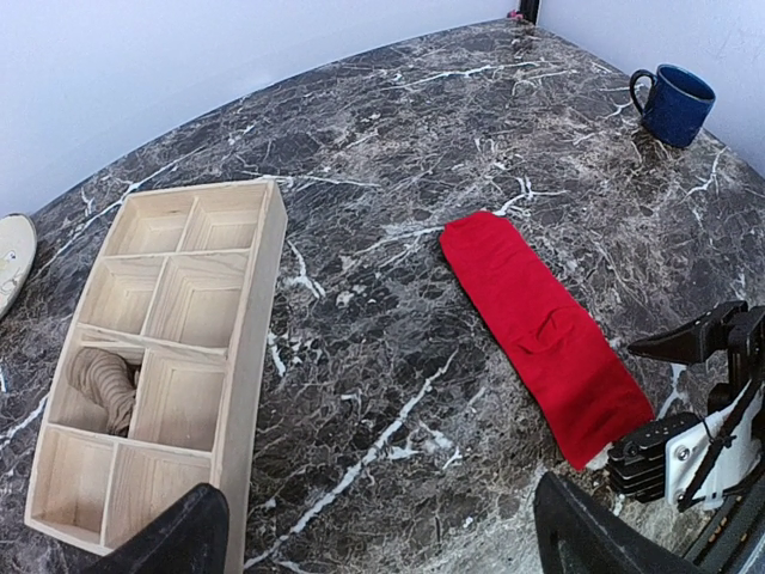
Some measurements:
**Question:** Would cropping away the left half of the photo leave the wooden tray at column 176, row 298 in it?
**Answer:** No.

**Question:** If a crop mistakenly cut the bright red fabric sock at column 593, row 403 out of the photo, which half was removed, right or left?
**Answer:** Right.

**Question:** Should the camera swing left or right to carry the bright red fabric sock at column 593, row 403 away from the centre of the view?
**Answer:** Left.

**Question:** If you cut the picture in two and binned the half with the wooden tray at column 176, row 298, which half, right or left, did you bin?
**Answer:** Left.

